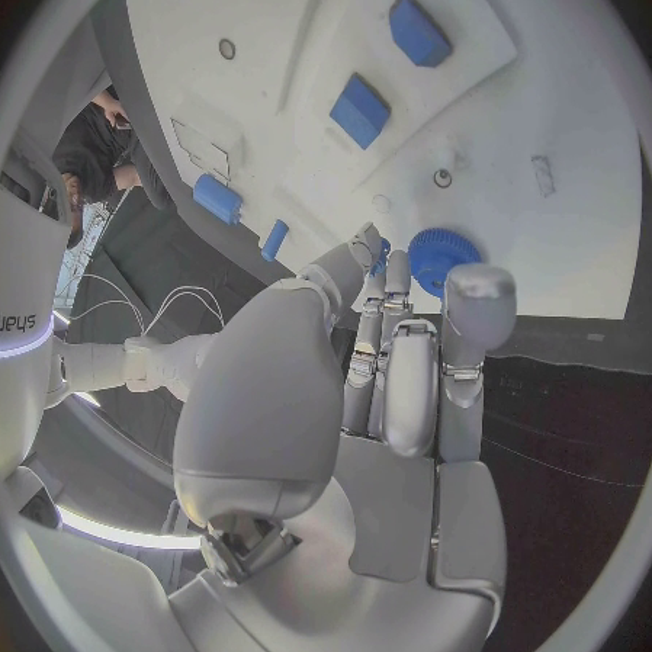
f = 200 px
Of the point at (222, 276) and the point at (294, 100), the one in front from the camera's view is the point at (294, 100).
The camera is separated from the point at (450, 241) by 10.2 centimeters.
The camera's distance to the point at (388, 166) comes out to 9.8 centimeters.
